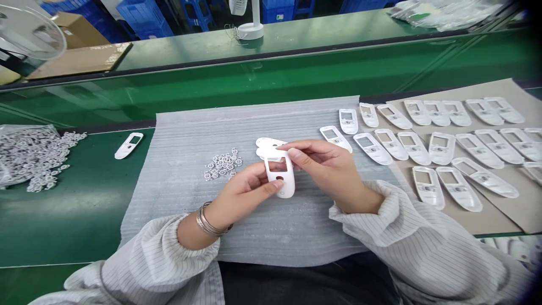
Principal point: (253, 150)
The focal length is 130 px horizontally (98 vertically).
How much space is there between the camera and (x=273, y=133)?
31.3cm

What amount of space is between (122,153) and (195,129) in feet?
0.617

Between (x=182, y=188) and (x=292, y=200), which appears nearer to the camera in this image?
(x=292, y=200)

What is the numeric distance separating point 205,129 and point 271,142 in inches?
6.75

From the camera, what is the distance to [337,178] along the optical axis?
0.503 ft

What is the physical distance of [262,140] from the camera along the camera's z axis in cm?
29.4

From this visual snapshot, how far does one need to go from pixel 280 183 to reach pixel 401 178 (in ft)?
0.832

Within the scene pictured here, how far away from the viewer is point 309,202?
22.4 centimetres

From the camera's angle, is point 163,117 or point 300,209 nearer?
point 300,209

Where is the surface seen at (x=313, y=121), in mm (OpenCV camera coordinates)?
(145, -93, 318)

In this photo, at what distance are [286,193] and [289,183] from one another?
21 millimetres

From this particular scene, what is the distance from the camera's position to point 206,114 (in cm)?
33.9

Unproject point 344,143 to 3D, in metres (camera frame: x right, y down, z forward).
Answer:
(0.194, -0.019, 0.279)

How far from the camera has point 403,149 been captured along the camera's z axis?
0.876 ft

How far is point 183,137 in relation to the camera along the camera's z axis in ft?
1.071

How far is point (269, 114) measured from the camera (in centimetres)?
33.7

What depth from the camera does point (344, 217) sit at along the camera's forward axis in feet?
0.553

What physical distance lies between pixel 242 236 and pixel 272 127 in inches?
11.56

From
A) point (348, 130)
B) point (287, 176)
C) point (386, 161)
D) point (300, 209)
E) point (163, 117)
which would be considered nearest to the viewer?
point (287, 176)

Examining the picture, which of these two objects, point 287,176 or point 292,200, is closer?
point 287,176

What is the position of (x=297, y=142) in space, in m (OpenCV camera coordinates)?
(0.058, -0.013, 0.170)

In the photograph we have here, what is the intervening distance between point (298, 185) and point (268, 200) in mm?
67

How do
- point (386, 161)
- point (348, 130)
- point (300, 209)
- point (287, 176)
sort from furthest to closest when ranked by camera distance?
point (348, 130), point (386, 161), point (300, 209), point (287, 176)
